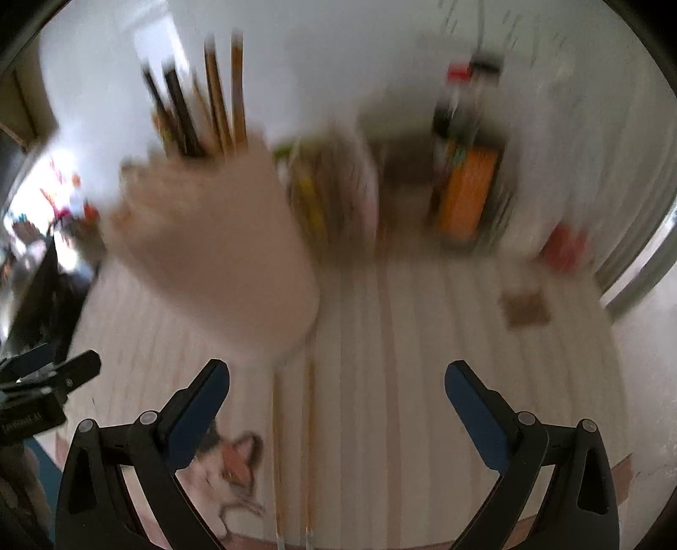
[INFO] the point at (544, 259) depth estimate: 27.1 centimetres
[INFO] the orange-labelled container at (465, 194) camera range: 23.3 centimetres
[INFO] depth to the point at (356, 495): 17.9 centimetres
[INFO] range to the point at (231, 387): 25.1 centimetres
[INFO] est. distance the point at (356, 495) to the orange-labelled container at (465, 194): 30.7 centimetres
[INFO] estimated 3D distance, the point at (270, 277) to the point at (122, 285): 39.4 centimetres
[INFO] distance camera to the point at (284, 455): 20.7 centimetres
